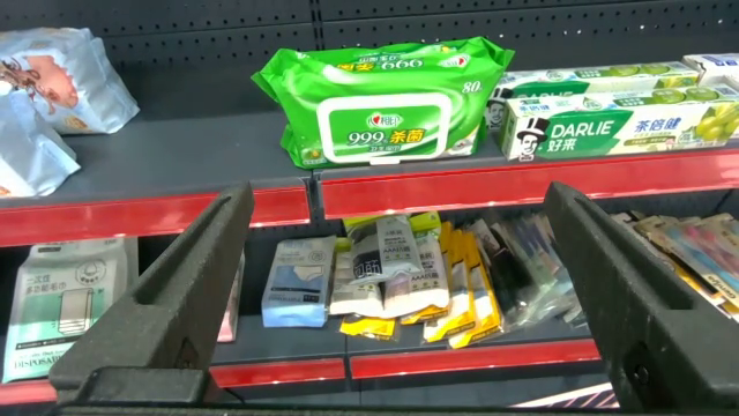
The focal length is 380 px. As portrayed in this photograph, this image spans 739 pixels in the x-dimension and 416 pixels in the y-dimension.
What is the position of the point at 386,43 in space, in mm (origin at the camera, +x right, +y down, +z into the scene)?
(34, -256, 594)

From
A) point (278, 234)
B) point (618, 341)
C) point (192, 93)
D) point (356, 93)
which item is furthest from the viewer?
point (278, 234)

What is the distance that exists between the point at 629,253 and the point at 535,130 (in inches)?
11.38

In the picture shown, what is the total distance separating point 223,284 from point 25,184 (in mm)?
417

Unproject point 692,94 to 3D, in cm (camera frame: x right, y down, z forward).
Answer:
(31.0, -10.8, 35.9)

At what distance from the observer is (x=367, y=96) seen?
1.055 feet

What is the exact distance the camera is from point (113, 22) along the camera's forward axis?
57.0 centimetres

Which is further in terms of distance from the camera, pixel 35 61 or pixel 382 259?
pixel 382 259

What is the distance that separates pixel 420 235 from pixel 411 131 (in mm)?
434

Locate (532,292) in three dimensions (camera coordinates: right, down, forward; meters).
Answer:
(0.298, 0.150, 0.676)

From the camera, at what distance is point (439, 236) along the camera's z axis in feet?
2.530

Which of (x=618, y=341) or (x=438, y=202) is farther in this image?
(x=438, y=202)

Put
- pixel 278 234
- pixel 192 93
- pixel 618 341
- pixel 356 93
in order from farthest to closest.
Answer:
1. pixel 278 234
2. pixel 192 93
3. pixel 356 93
4. pixel 618 341

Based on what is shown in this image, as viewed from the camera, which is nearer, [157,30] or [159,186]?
[159,186]

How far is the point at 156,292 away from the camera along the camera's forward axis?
8.7 cm

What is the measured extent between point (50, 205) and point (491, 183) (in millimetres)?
447

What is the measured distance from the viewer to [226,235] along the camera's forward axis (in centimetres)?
11.1

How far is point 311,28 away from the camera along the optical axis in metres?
0.576

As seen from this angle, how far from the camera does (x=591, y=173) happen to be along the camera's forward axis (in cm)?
37.7

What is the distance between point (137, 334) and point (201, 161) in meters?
0.378

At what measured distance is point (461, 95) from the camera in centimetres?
32.5

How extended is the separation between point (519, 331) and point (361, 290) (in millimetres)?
282

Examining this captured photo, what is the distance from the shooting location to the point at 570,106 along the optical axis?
0.359 meters
